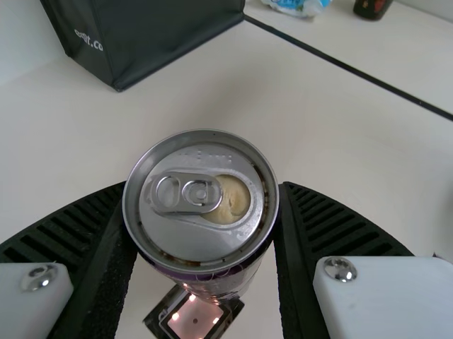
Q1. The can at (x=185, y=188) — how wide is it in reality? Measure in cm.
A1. roughly 6.0 centimetres

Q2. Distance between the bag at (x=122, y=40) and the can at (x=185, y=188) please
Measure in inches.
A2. roughly 12.8 inches

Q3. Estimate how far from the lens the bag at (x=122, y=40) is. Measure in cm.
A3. roughly 35.2 centimetres

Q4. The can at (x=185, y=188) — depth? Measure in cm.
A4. roughly 10.1 centimetres

